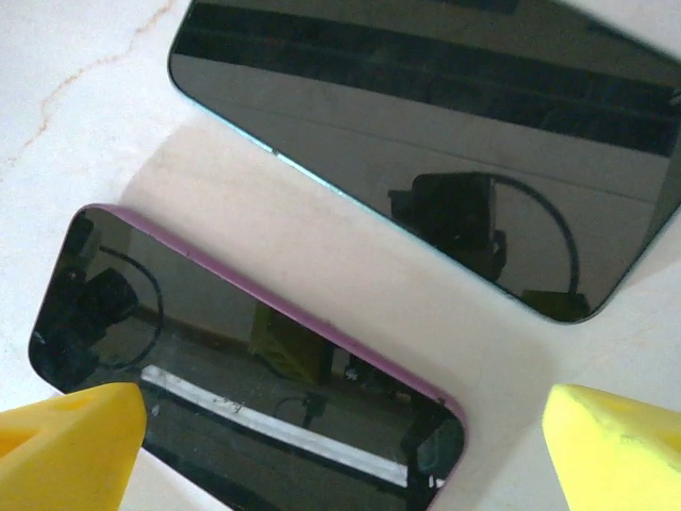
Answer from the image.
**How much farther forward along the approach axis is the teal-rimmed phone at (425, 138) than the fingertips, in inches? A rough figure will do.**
It's 2 in.

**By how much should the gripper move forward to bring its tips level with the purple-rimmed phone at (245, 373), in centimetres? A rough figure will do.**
3 cm.

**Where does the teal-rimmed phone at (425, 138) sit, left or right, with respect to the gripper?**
It's right for the teal-rimmed phone at (425, 138).

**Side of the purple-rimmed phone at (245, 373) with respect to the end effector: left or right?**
left

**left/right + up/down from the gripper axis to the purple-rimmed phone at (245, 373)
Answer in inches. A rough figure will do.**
Move 1 in left and 1 in down.

